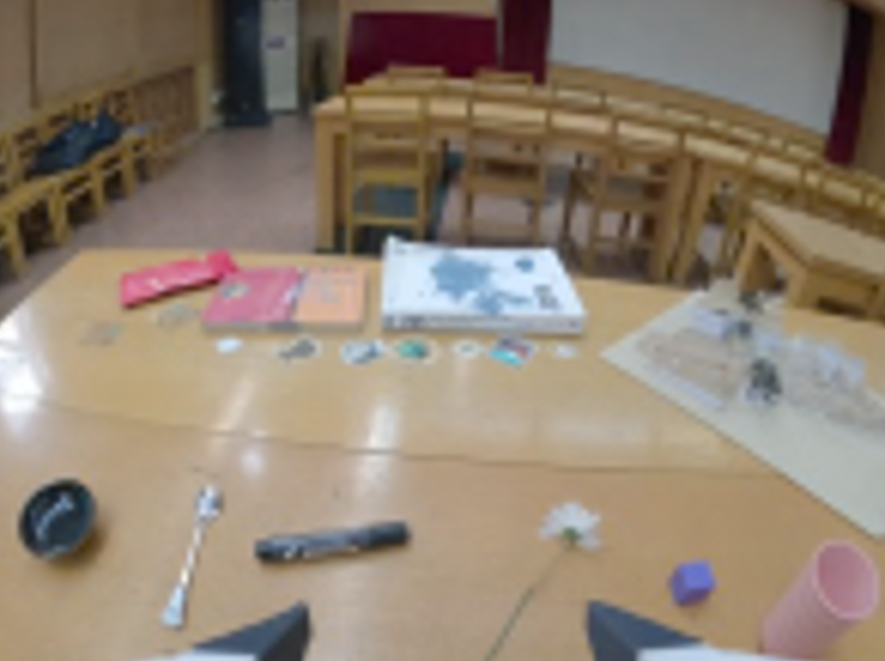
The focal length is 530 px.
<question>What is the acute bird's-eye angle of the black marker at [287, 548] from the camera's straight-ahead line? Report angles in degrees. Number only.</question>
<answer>71</answer>
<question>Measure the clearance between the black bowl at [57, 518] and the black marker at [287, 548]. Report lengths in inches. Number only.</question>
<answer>7</answer>
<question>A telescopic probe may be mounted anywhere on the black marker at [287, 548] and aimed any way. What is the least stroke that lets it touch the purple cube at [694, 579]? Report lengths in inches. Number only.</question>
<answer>10</answer>
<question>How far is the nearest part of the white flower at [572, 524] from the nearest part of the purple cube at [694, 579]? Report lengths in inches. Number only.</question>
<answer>3</answer>
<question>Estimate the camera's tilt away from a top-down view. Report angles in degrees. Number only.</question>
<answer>57</answer>
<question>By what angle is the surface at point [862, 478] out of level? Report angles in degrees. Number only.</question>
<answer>0</answer>
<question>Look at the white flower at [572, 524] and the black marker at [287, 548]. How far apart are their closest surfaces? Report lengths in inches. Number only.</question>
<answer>5</answer>
